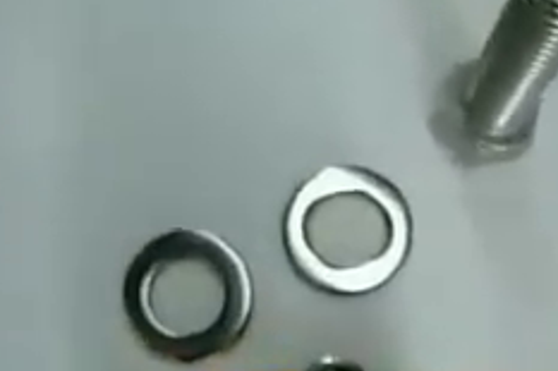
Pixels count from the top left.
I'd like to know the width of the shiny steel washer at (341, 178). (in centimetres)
About 3.5 centimetres across.
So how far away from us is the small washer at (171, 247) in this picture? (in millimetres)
About 137 millimetres from the camera.
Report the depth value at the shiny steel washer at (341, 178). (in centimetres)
Around 14.5 centimetres.
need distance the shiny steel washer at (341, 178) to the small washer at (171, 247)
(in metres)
It comes to 0.052 metres.
